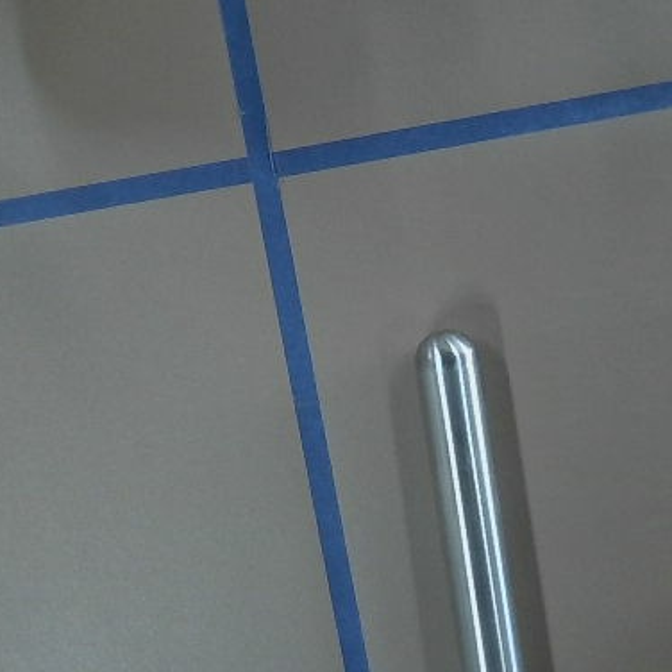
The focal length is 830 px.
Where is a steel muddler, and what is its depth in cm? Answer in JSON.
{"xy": [481, 544], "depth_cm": 31.2}
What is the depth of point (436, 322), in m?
0.320
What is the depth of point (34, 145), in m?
0.314
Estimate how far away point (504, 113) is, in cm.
31.2
